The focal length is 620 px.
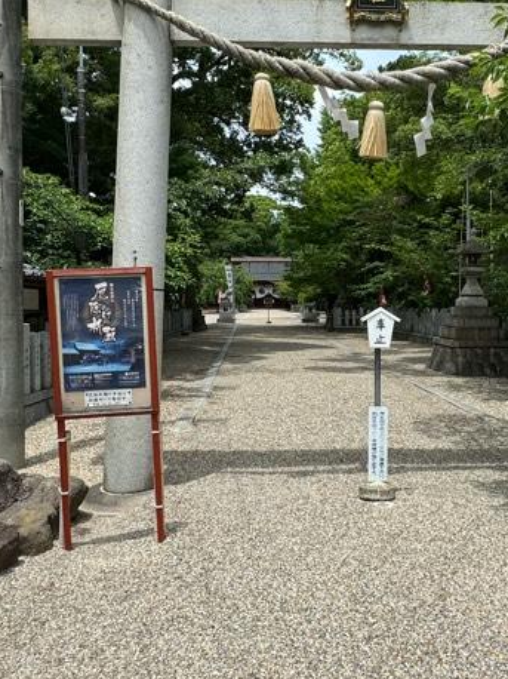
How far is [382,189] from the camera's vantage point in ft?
64.4

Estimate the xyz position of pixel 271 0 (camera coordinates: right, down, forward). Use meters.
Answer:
(0.17, -3.12, 5.68)

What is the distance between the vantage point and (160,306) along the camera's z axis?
530 centimetres

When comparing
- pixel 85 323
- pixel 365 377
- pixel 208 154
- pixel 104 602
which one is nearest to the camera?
pixel 104 602

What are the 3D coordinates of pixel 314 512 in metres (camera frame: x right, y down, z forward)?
(0.51, 1.42, 5.16)

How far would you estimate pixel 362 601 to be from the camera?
3.64 m

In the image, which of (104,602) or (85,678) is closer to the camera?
(85,678)

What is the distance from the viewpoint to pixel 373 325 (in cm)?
518

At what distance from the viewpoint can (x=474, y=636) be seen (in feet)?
10.5

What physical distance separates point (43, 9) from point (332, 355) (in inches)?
550

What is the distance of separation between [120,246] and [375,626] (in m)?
3.62

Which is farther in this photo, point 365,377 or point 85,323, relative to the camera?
point 365,377

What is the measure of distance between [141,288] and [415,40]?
3.39m

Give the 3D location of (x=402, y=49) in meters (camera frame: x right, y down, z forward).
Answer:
(1.36, -2.66, 5.57)

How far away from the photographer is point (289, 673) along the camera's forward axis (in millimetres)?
2960

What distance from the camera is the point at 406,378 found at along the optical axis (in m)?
13.5

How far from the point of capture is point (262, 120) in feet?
19.0

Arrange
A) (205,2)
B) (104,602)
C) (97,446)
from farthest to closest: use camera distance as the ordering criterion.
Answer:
(97,446) → (205,2) → (104,602)

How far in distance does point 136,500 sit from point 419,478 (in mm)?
2700

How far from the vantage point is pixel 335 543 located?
14.8 feet

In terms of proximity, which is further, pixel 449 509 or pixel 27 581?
pixel 449 509

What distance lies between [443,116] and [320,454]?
9800 millimetres

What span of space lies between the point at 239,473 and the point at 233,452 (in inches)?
31.2
